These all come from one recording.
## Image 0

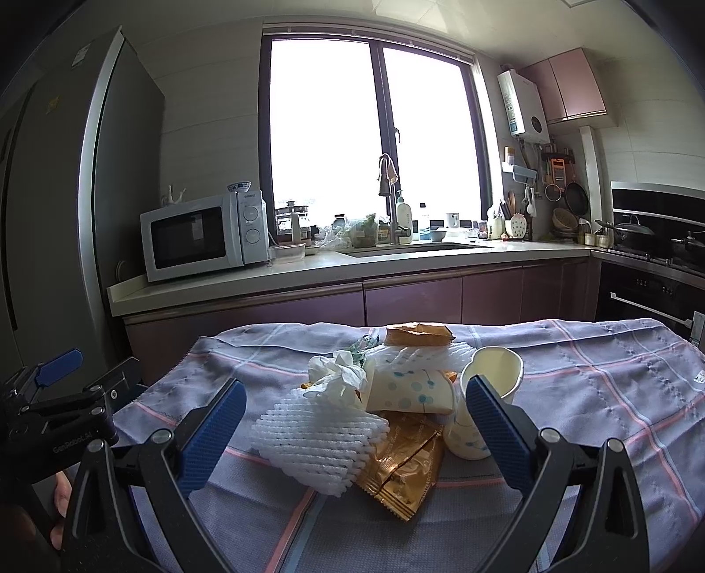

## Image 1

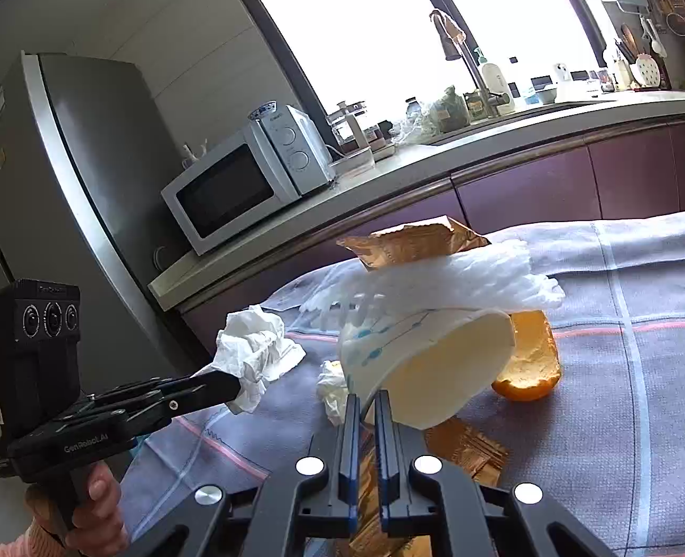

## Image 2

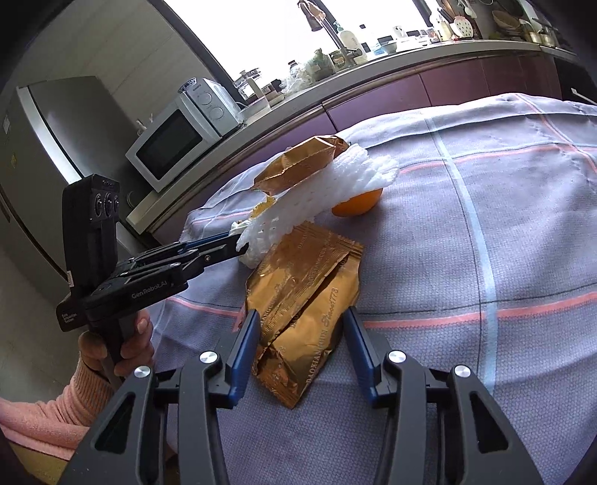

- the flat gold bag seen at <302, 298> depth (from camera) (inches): 5.2
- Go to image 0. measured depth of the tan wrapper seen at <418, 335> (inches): 9.5
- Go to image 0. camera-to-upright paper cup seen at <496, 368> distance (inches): 8.2
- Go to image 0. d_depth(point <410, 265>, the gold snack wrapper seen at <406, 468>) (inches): 23.9
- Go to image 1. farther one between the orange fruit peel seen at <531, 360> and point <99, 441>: orange fruit peel seen at <531, 360>
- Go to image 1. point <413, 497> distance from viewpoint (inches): 2.5
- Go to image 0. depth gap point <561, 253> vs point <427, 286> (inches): 7.8
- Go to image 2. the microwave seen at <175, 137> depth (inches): 27.0
